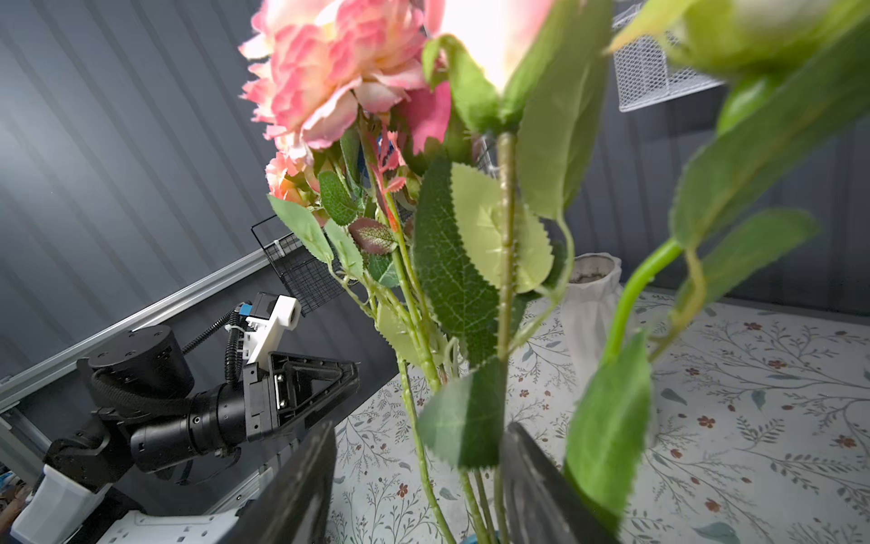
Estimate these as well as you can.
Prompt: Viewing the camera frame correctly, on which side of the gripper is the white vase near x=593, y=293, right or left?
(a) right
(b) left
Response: (a) right

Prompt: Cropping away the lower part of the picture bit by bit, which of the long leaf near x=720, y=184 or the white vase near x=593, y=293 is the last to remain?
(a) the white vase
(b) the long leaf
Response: (b) the long leaf

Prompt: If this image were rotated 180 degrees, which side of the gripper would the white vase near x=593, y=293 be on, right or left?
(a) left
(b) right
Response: (a) left

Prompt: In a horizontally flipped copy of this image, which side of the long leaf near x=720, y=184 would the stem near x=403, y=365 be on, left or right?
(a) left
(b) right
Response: (b) right

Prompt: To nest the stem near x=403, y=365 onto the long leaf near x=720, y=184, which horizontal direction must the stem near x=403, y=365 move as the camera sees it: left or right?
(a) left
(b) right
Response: (b) right

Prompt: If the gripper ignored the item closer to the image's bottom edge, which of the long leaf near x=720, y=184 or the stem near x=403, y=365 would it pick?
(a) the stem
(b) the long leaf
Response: (b) the long leaf

